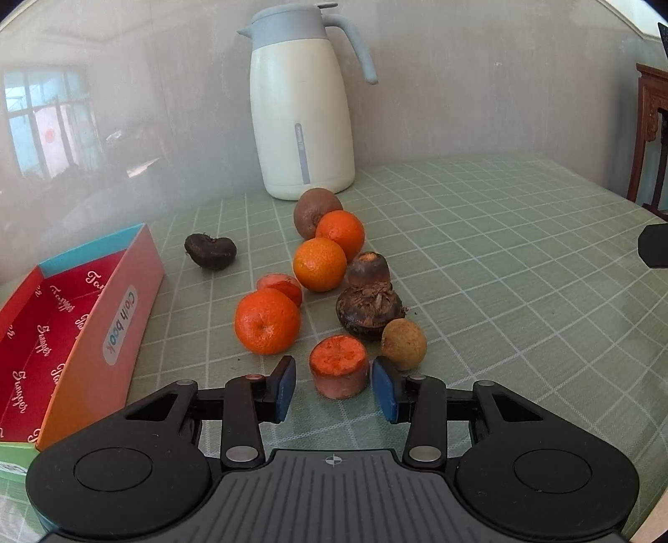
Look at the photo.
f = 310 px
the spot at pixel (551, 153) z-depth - 0.563 m.
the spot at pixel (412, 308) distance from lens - 0.204 m.
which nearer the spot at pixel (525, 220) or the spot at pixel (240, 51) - The spot at pixel (525, 220).
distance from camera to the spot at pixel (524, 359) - 0.154 m.
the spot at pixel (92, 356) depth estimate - 0.135 m.
